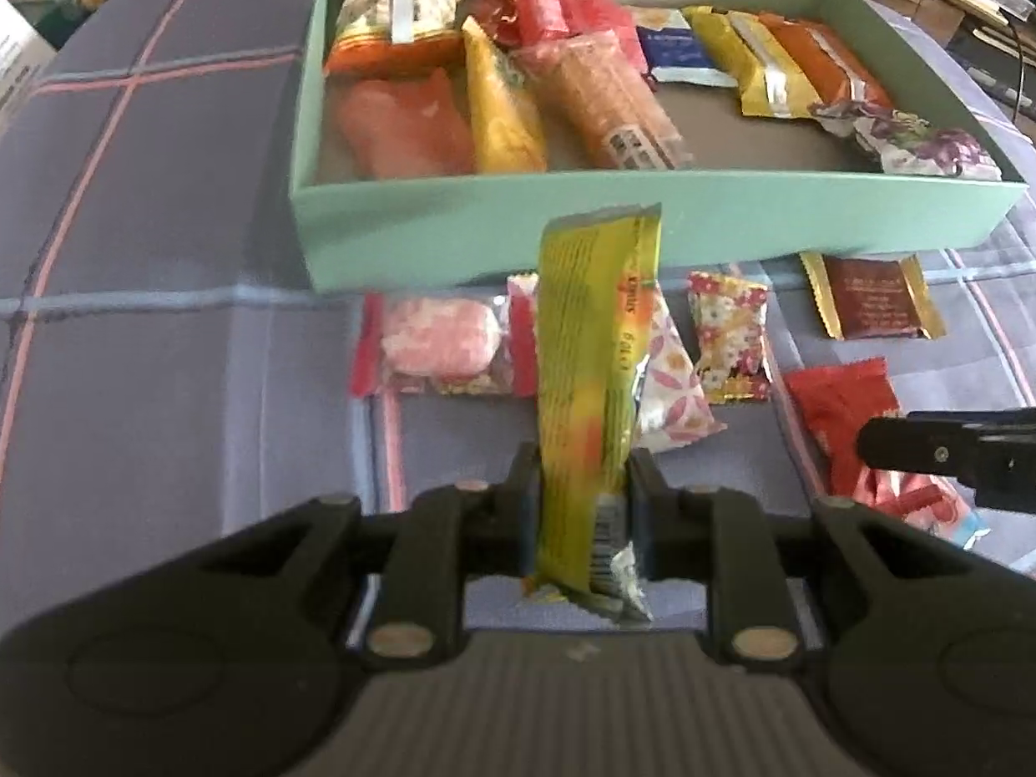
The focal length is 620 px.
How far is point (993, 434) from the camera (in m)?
0.14
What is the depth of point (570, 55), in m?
0.28
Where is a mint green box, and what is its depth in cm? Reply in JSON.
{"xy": [741, 217], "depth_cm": 25.1}
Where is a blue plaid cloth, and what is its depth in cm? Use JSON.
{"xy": [114, 276], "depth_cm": 20.8}
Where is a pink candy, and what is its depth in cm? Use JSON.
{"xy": [436, 339], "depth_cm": 21.9}
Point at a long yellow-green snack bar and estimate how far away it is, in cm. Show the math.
Pixel: (591, 360)
Edges: (586, 607), (603, 210)
Size in the image = √((603 - 586)² + (607 - 210)²) = 397 px
Actual size ≈ 9.6 cm
Distance = focal length × actual size / size in the image = 620 × 9.6 / 397 = 15.0 cm
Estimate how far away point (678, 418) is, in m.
0.21
